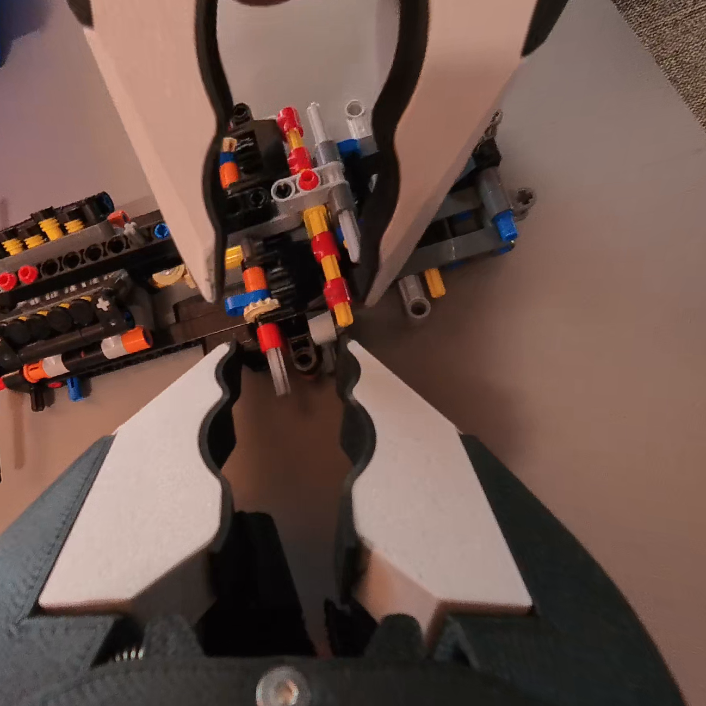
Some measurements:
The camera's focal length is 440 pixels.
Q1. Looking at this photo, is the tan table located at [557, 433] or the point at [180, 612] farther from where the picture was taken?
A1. The tan table located at [557, 433].

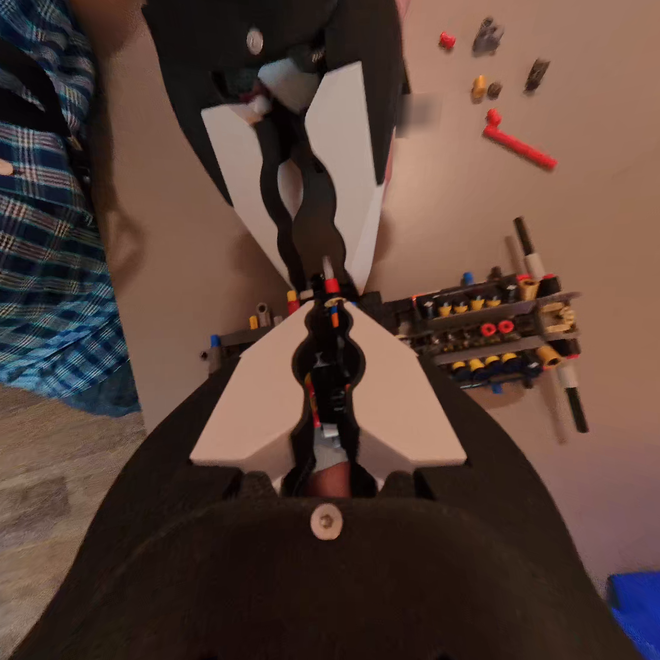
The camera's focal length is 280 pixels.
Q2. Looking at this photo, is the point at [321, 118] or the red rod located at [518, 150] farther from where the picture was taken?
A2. The red rod located at [518, 150].

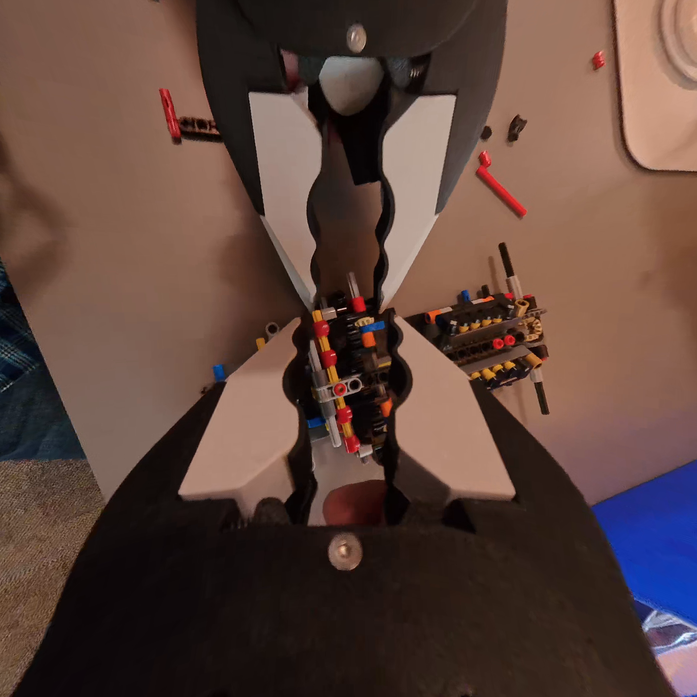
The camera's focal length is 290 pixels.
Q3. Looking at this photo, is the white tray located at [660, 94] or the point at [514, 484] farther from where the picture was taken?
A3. The white tray located at [660, 94].

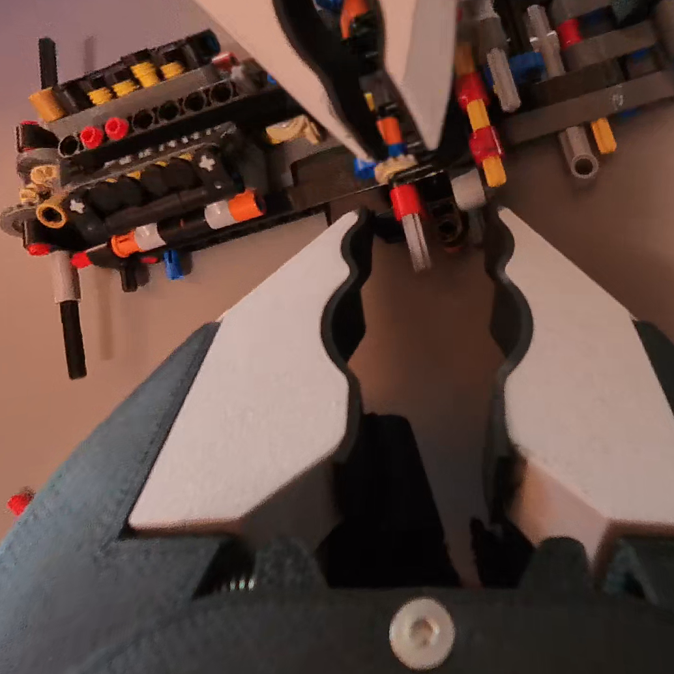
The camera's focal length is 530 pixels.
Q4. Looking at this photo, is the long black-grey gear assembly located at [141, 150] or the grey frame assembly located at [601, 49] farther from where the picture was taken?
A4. The long black-grey gear assembly.

